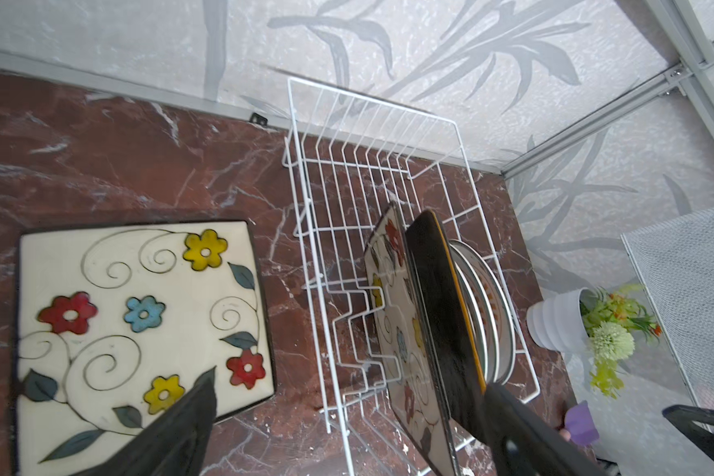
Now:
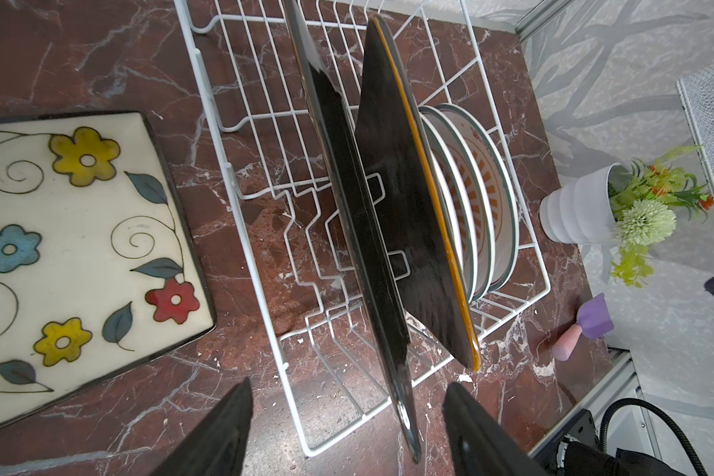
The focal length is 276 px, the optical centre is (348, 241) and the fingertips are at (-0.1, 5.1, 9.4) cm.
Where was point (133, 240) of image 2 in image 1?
[225, 315]
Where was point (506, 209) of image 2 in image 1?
[505, 322]
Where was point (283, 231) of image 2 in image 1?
[329, 317]
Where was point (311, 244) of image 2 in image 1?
[351, 331]
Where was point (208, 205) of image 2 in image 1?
[277, 291]
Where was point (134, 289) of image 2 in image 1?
[219, 355]
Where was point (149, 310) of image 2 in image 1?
[227, 374]
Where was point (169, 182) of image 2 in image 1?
[257, 273]
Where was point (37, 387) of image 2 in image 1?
[141, 432]
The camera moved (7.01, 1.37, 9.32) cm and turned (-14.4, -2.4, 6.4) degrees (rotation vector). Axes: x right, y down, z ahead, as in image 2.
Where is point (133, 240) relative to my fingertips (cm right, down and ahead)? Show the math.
In image 1: (225, 315)
Lens distortion: small
Corrected for the turn = (225, 315) rotated by (14.4, 2.4, -6.4) degrees = (248, 255)
Parallax in x = 248 - 133 = 115 px
Pixels from centre = 248 - 348 = -100 px
Depth = (focal length * move right - pixels from centre * move ahead) / parallax = (276 * 7.01 - (-100) * 9.32) / 115 = (1934.76 - (-932)) / 115 = 2866.76 / 115 = 24.9 cm
Right of the camera = (x - centre x) * depth / focal length = (133 - 348) * 24.9 / 276 = -19.4 cm
Down from the camera = (y - centre y) * depth / focal length = (240 - 241) * 24.9 / 276 = -0.1 cm
Offset = (right, down, depth) - fingertips = (-19.4, -0.1, 24.9) - (-0.1, 5.1, 9.4) = (-19.3, -5.2, 15.5) cm
Is that point where the fingertips would close? no
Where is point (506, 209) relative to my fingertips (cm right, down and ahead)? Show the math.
In image 1: (505, 322)
Lens distortion: small, but non-square pixels can throw off triangulation
Estimated depth ~ 22.1 cm
Right of the camera ~ 12.8 cm
Down from the camera ~ -2.4 cm
Offset = (right, down, depth) - fingertips = (12.8, -2.4, 22.1) - (-0.1, 5.1, 9.4) = (12.9, -7.5, 12.7) cm
Is that point where the fingertips would close? no
